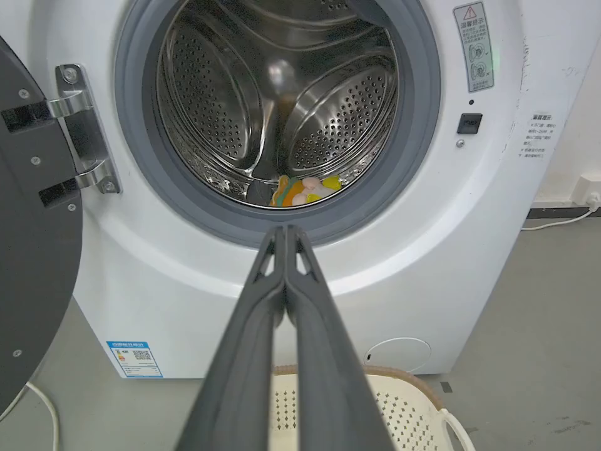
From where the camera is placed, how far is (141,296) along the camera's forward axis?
1.442 feet

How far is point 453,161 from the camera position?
357 mm

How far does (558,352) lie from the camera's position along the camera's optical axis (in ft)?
2.095

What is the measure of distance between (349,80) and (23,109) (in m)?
0.575

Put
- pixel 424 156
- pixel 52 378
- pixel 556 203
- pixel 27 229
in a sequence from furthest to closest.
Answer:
1. pixel 556 203
2. pixel 52 378
3. pixel 424 156
4. pixel 27 229

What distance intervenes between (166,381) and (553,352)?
31.10 inches

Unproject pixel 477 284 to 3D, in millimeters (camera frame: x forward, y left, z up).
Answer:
(439, -251, -84)

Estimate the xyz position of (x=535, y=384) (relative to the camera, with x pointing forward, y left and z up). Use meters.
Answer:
(0.583, -0.448, -0.305)

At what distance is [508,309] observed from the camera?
734 millimetres

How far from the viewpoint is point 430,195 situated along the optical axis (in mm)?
380

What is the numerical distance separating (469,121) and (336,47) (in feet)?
1.308

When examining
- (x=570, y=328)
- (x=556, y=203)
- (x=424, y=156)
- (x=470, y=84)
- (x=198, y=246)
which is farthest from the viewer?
(x=556, y=203)

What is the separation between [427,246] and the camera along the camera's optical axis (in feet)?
1.322

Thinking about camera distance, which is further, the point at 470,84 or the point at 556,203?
the point at 556,203

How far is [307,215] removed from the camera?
45.2cm

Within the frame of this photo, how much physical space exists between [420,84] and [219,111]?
0.442 meters

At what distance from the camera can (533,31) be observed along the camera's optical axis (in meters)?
0.267

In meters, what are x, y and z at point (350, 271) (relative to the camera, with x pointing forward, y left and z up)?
(0.441, -0.070, -0.066)

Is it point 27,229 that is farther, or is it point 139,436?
point 139,436

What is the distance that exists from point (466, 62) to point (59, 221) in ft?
1.438

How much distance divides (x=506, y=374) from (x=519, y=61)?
0.583 meters

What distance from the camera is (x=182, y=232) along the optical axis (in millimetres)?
403
